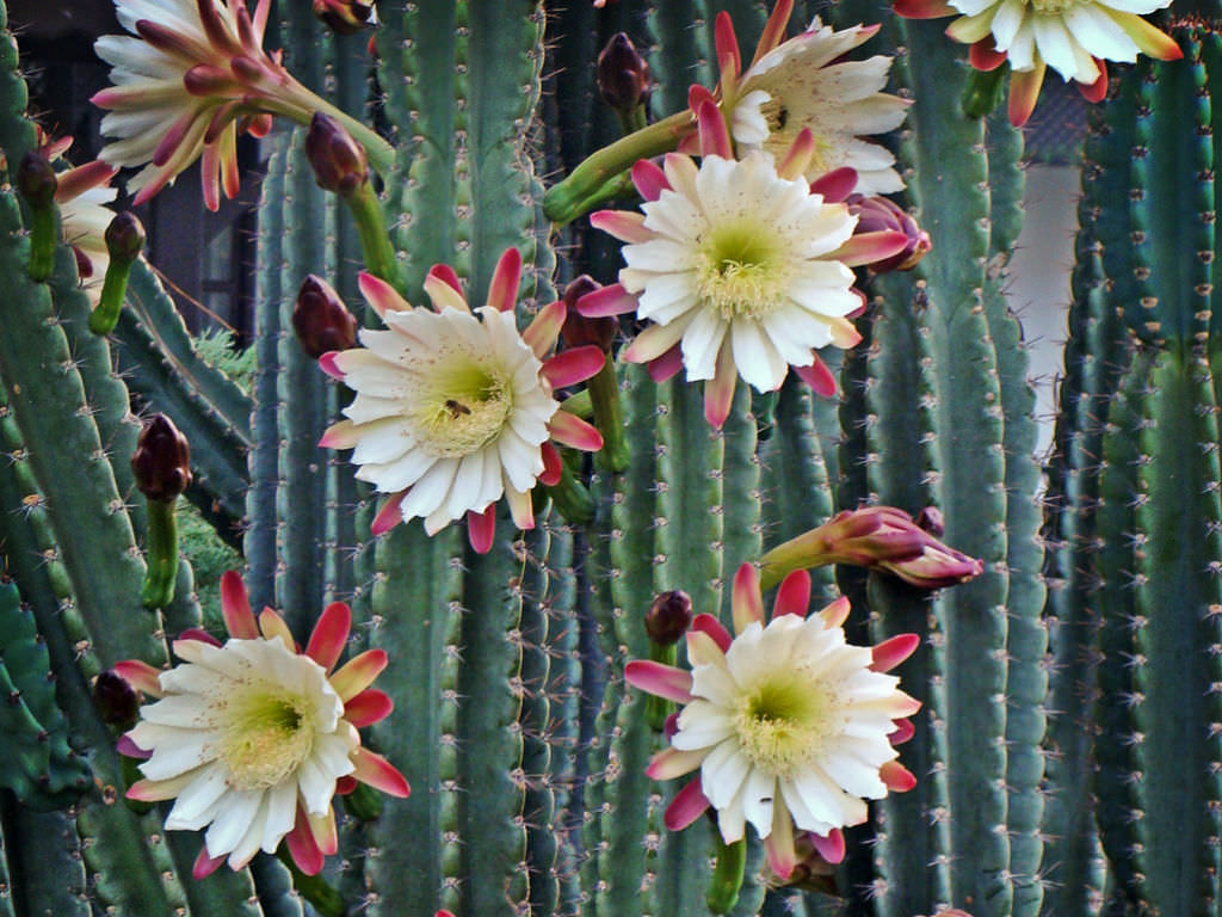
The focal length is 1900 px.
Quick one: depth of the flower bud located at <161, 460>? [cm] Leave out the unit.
92.1
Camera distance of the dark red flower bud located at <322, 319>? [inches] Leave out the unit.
37.5
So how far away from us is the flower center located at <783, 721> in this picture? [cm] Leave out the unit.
91.9
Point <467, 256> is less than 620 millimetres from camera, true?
no
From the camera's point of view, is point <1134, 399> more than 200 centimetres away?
no
